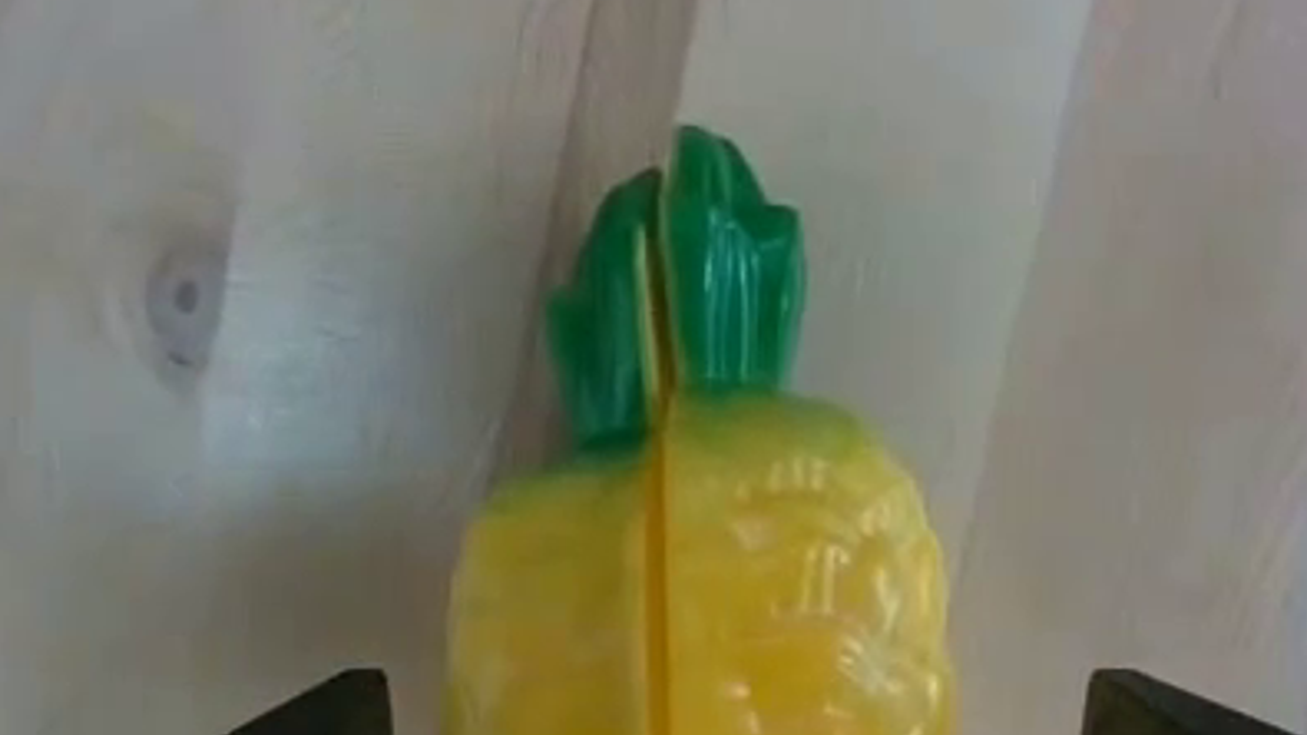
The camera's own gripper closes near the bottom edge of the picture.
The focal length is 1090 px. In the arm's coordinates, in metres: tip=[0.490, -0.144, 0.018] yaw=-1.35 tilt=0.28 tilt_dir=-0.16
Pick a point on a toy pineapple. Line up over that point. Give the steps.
Toy pineapple: pixel (699, 700)
Where the gripper would land: (767, 715)
Gap right in the picture: about -0.010 m
Gap up in the picture: about 0.006 m
Picture right, in the arm's axes = (cos(yaw), sin(yaw)) = (cos(-1.35), sin(-1.35)) = (0.219, -0.976)
Picture up, in the arm's axes = (-sin(yaw), cos(yaw)) = (0.976, 0.219)
Move = gap right * picture right + gap up * picture up = -0.010 * (0.219, -0.976) + 0.006 * (0.976, 0.219) = (0.004, 0.011) m
Target = tip + move = (0.490, -0.144) + (0.004, 0.011) = (0.494, -0.133) m
Distance to move = sqrt(0.004^2 + 0.011^2) = 0.012 m
Lined up to begin with (within 0.02 m)? 0.012 < 0.02, so yes
